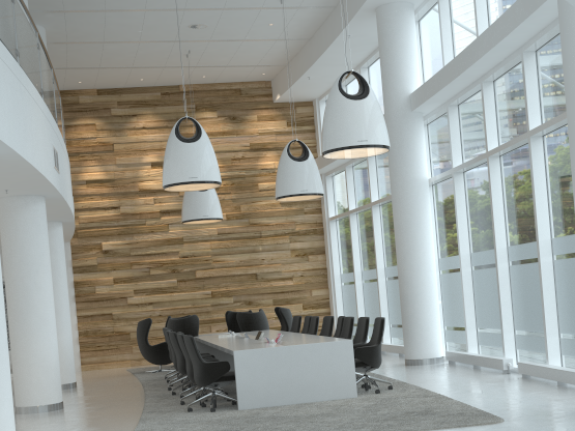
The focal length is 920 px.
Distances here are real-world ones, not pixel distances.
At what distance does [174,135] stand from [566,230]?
5.78 metres

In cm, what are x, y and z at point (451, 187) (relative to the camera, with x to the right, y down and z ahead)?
(277, -48, 1561)

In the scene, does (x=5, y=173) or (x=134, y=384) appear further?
(x=134, y=384)

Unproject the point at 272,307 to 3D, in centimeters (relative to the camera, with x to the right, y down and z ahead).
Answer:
(-36, 226, 2253)

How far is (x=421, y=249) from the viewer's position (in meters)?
15.5

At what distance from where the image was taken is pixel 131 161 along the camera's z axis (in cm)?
2240

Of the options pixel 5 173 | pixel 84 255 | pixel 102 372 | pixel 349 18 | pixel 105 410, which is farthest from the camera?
pixel 84 255

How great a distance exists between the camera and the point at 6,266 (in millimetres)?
13176

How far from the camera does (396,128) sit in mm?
15748

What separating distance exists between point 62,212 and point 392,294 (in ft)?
23.2

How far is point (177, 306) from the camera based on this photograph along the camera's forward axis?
22.2m

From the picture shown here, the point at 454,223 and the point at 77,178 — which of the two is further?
the point at 77,178

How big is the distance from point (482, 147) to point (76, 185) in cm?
1139

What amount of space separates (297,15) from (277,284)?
719cm

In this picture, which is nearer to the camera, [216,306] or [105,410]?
[105,410]

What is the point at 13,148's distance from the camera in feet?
31.9

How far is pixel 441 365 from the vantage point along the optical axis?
591 inches

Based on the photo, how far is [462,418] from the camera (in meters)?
8.79

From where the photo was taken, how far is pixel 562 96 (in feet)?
36.8

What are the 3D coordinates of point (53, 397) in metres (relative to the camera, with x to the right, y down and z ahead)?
(-3.35, 2.60, 13.05)

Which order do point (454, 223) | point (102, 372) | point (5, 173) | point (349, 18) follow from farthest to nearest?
point (102, 372), point (349, 18), point (454, 223), point (5, 173)

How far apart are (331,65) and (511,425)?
502 inches

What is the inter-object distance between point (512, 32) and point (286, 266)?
12.2 meters
